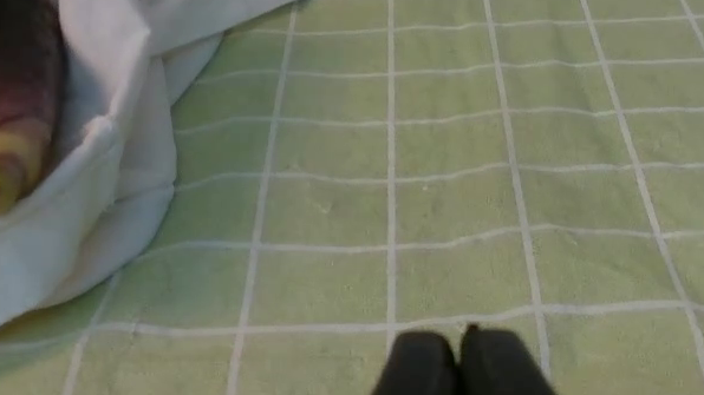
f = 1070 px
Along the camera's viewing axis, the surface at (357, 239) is 38 cm out.
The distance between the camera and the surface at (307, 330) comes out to 35 cm.
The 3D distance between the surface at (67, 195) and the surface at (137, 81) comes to 6 cm.
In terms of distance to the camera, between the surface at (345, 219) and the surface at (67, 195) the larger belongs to the surface at (345, 219).
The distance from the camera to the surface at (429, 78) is 47 cm.
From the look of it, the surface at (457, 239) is 38 cm from the camera.
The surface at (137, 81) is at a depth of 37 cm.
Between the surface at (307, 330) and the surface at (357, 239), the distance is 5 cm.
